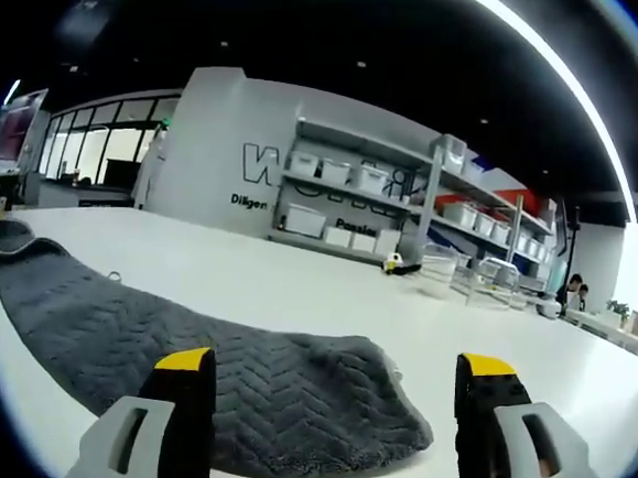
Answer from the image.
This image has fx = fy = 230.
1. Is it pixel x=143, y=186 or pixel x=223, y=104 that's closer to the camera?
Pixel x=143, y=186 is closer.
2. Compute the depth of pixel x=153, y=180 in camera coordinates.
Roughly 2.21 meters from the viewpoint.
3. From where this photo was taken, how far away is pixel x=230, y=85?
It's roughly 2.37 meters from the lens.
